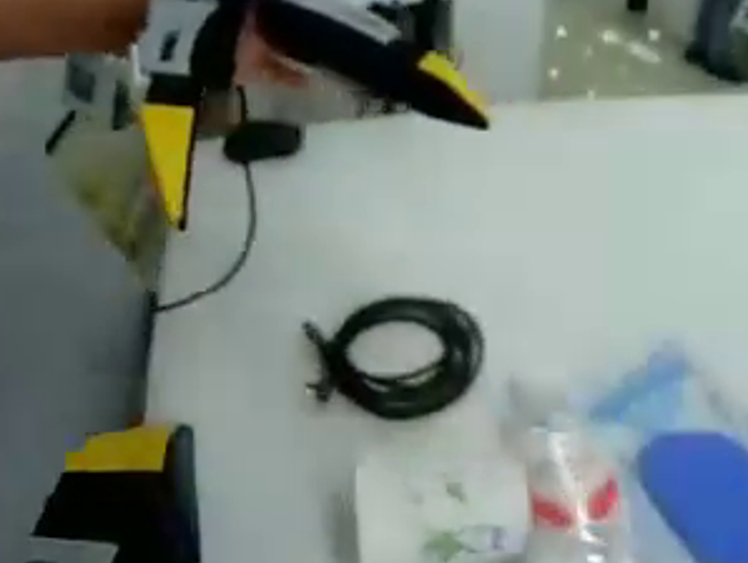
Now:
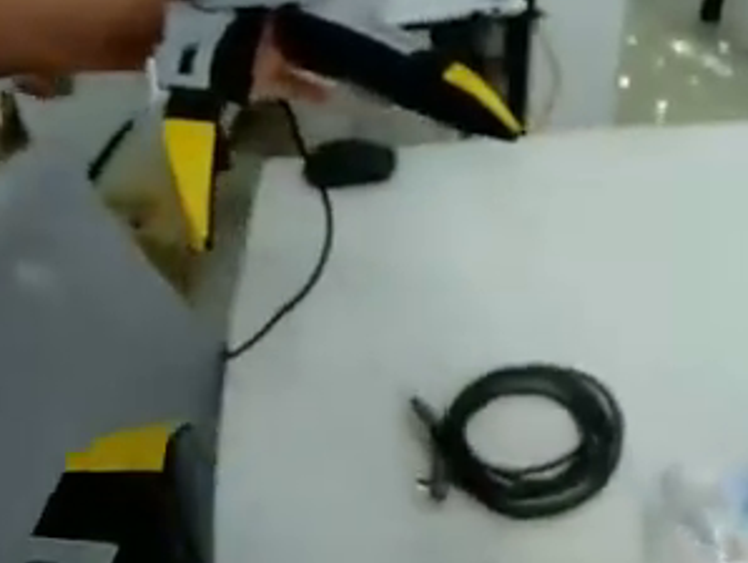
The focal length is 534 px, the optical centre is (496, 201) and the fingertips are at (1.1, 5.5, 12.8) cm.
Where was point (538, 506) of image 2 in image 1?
[407, 408]
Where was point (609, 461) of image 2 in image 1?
[469, 373]
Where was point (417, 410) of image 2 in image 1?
[309, 333]
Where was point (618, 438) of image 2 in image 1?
[478, 354]
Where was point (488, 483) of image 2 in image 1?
[365, 389]
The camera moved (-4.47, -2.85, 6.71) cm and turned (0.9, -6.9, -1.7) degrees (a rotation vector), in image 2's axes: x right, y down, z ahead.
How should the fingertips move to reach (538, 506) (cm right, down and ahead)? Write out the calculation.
In image 1: (407, 408)
Lens distortion: too large to triangulate
Depth by eye ≈ 24.5 cm
Right of the camera ≈ 2.2 cm
Down from the camera ≈ 15.9 cm
Offset = (right, down, depth) - fingertips = (2.2, 15.9, 24.5) - (1.1, 5.5, 12.8) = (1.1, 10.4, 11.7) cm
Would closing now pinch that exact spot? no
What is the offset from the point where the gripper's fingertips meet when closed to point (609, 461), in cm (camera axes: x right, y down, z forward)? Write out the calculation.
In image 1: (469, 373)
Lens distortion: too large to triangulate
Depth by eye ≈ 27.0 cm
Right of the camera ≈ 6.4 cm
Down from the camera ≈ 14.6 cm
Offset = (right, down, depth) - fingertips = (6.4, 14.6, 27.0) - (1.1, 5.5, 12.8) = (5.3, 9.1, 14.2) cm
Would closing now pinch that exact spot? no
